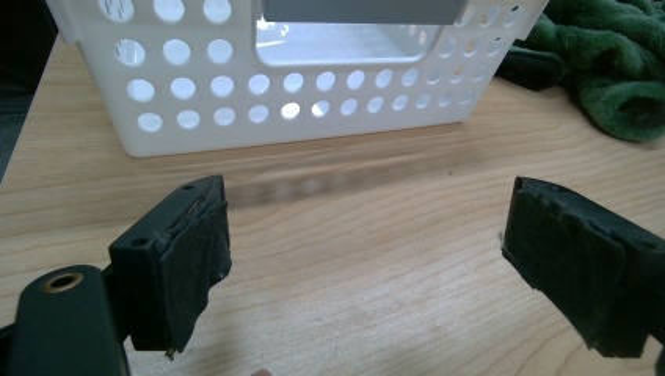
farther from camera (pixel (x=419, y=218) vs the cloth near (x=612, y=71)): cloth near (x=612, y=71)
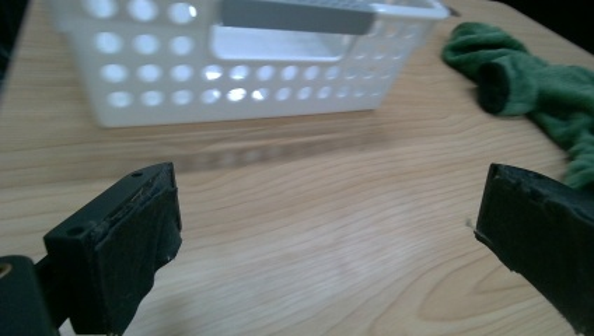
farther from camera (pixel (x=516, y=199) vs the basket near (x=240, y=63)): basket near (x=240, y=63)
